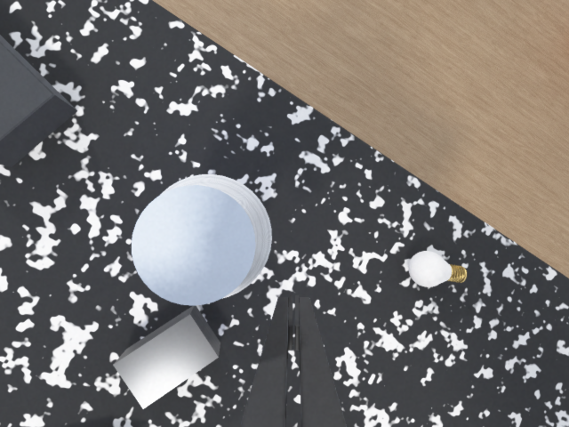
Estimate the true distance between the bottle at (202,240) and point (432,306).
8.6 in.
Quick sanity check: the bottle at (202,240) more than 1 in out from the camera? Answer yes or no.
Yes.
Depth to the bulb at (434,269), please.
8.9 in.
